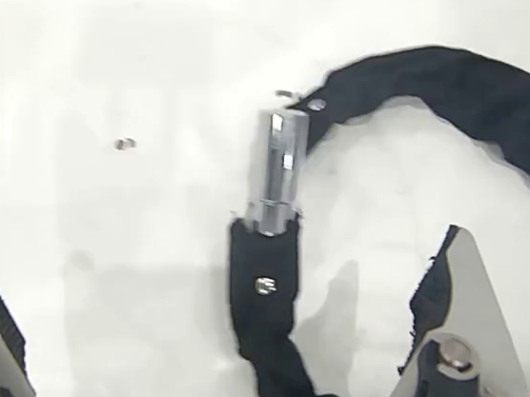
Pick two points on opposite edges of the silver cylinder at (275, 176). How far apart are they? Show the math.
Physical size ≈ 5.1 cm
Edge pixels: (266, 235), (287, 107)
Size in the image = √((287 − 266)² + (235 − 107)²) = 130 px
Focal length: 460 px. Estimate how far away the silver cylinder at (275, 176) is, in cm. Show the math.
Depth = focal length × physical size / size in the image = 460 × 5.1 / 130 = 18.0 cm
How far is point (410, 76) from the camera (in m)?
0.193
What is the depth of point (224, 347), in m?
0.194
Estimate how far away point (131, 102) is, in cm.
22.1
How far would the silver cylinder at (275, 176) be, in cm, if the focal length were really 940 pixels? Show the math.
Depth = focal length × physical size / size in the image = 940 × 5.1 / 130 = 36.9 cm
